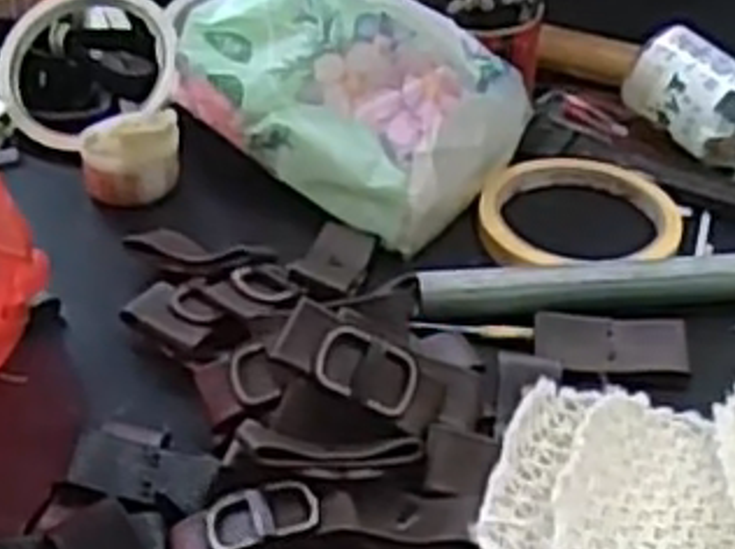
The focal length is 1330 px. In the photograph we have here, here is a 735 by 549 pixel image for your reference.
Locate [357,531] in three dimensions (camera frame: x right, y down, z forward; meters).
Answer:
(-0.003, 0.085, 0.444)

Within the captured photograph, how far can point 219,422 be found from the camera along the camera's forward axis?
49.1cm

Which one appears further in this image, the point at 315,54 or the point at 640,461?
the point at 315,54

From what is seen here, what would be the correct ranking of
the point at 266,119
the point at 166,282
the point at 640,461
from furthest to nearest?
the point at 266,119 → the point at 166,282 → the point at 640,461

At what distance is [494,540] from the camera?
0.364m

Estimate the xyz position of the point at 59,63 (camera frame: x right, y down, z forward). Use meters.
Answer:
(-0.159, -0.109, 0.686)

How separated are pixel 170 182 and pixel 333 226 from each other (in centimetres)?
8.3

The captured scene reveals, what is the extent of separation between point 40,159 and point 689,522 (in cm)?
38.6

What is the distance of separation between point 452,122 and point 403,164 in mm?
28

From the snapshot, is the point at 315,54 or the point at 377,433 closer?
the point at 377,433

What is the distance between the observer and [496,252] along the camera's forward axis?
60.5 cm

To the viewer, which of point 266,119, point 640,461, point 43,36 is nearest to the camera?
point 640,461

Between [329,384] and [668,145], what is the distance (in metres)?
0.286

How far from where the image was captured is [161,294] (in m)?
0.552

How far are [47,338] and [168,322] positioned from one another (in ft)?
0.173

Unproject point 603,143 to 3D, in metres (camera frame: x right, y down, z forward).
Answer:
(0.121, -0.068, 0.684)

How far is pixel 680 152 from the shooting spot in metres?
0.677

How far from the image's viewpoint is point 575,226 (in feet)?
2.070

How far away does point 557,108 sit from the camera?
69.5cm

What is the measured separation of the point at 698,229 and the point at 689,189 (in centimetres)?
2.5

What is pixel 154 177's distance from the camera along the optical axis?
0.622 meters

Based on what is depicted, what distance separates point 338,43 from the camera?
59.4cm

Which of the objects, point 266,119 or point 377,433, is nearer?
point 377,433
